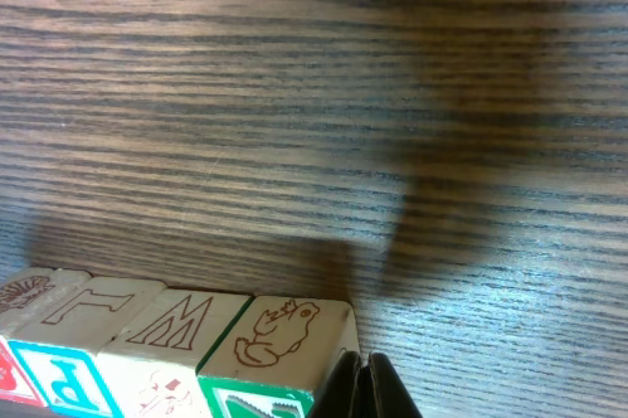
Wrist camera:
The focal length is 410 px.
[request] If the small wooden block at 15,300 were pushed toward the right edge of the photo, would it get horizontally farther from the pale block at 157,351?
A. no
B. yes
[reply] A
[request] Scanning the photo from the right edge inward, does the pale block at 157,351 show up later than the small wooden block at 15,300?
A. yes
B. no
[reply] B
